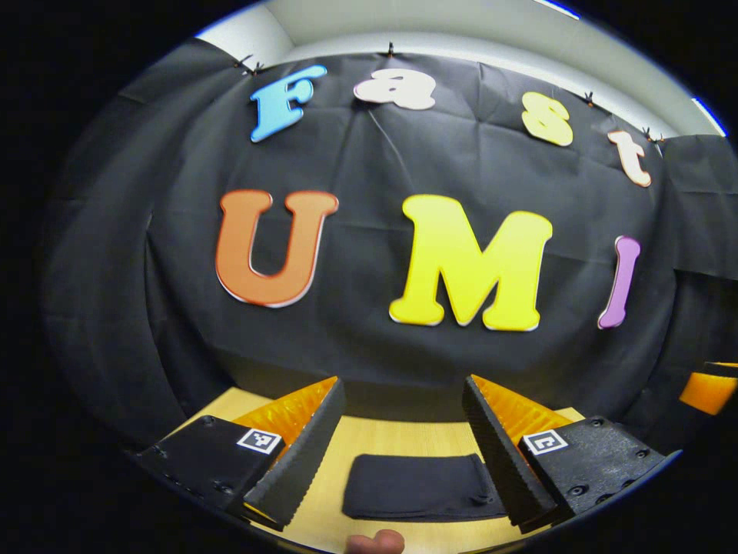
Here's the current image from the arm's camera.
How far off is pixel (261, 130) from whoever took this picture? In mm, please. approx. 537 millimeters
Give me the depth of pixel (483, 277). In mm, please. approx. 462 millimeters
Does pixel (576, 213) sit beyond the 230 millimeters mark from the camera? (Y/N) Y
